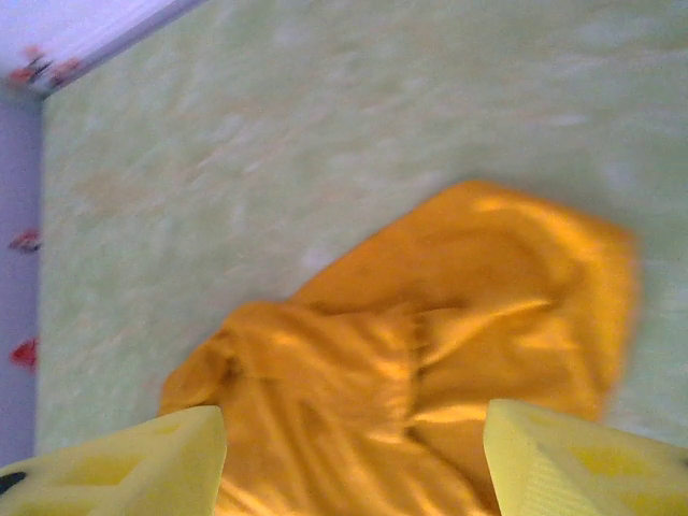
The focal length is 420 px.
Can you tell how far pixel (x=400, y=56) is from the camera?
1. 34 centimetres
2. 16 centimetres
1
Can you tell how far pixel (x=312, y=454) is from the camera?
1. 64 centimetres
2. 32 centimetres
2
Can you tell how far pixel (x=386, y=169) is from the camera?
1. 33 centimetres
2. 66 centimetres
1
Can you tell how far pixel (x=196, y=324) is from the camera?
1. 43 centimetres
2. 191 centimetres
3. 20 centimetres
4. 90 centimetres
1
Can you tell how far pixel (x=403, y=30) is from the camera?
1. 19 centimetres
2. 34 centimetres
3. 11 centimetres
2
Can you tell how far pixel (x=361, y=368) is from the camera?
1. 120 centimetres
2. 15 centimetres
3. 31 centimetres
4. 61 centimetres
3
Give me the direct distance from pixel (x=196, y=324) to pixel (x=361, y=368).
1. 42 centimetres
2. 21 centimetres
2
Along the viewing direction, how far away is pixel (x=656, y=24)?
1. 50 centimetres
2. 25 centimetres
2
